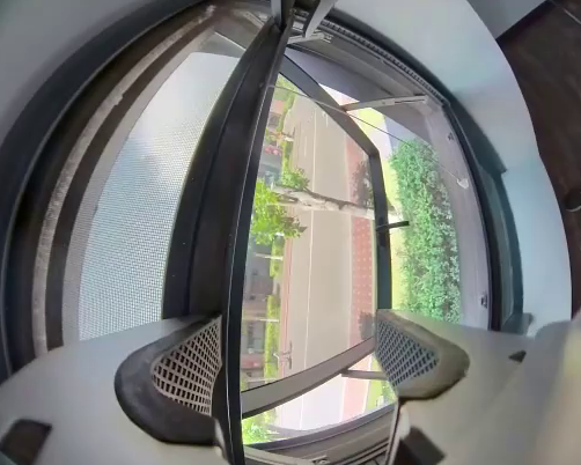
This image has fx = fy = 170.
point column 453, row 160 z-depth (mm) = 383
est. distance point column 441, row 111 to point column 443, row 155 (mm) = 168
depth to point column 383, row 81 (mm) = 402
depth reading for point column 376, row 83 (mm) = 421
